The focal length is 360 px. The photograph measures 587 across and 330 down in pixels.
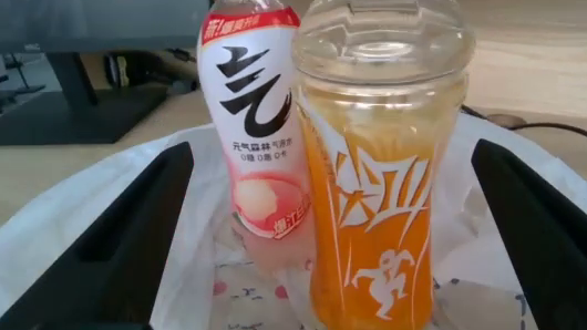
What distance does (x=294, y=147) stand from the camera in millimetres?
217

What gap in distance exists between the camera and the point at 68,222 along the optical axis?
0.226m

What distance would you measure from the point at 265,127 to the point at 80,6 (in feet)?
1.375

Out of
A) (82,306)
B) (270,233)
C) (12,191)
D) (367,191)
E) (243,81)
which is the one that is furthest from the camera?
(12,191)

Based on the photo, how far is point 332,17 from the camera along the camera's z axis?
12.2cm

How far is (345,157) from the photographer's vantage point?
135 millimetres

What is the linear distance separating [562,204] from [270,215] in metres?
0.170

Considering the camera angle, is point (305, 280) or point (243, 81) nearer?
point (243, 81)

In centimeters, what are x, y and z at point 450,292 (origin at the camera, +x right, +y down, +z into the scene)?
(9.3, 7.6, 21.0)

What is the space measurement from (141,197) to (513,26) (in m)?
0.477

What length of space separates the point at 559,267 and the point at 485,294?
5.30 inches

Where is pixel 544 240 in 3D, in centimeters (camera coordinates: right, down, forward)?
(6.1, 1.8, 8.4)

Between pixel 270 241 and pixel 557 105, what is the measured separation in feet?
1.380

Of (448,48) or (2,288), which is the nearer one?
(448,48)

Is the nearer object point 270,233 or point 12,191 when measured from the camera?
point 270,233

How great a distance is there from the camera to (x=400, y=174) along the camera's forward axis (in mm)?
135

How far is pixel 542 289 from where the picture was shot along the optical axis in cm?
8.4

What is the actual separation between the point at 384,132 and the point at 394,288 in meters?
0.086

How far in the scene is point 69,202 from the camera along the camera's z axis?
233 millimetres

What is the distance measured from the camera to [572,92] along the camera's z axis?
0.428 metres

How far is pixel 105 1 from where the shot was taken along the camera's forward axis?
1.540 ft

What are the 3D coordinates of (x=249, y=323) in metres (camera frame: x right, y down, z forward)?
(-0.027, 0.100, 0.230)

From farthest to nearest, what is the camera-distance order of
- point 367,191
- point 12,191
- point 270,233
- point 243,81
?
point 12,191 → point 270,233 → point 243,81 → point 367,191
